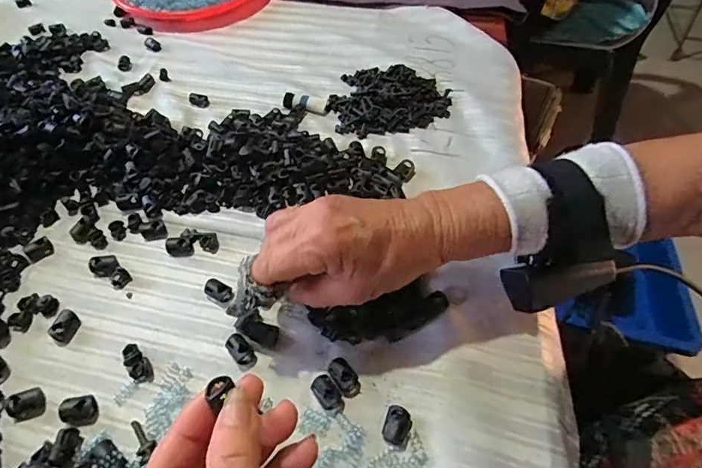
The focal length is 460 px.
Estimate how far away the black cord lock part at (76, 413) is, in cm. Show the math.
Opposite edges: (58, 411), (98, 411)
Real size ≈ 2.6 cm
Size in the image = 98 - 58 = 40 px
Depth = focal length × real size / size in the image = 460 × 2.6 / 40 = 29.9 cm
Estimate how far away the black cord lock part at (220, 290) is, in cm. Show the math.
Opposite edges: (205, 283), (231, 299)
Real size ≈ 2.3 cm
Size in the image = √((231 - 205)² + (299 - 283)²) = 31 px
Depth = focal length × real size / size in the image = 460 × 2.3 / 31 = 34.1 cm
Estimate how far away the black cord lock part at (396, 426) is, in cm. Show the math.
Opposite edges: (402, 407), (392, 446)
Real size ≈ 2.5 cm
Size in the image = √((402 - 392)² + (446 - 407)²) = 40 px
Depth = focal length × real size / size in the image = 460 × 2.5 / 40 = 28.8 cm
